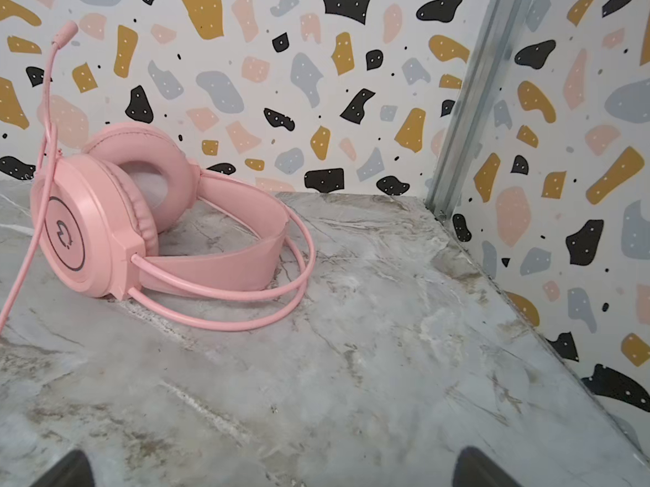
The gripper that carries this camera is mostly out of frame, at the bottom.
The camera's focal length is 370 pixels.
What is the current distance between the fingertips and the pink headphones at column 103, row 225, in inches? About 7.9 inches straight-line.
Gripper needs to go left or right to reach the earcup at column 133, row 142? Left.
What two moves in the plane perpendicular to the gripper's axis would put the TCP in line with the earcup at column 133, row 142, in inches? It's 4.6 inches left and 1.0 inches up in the gripper's frame.
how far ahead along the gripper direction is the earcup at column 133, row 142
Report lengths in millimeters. 263 millimeters from the fingertips.
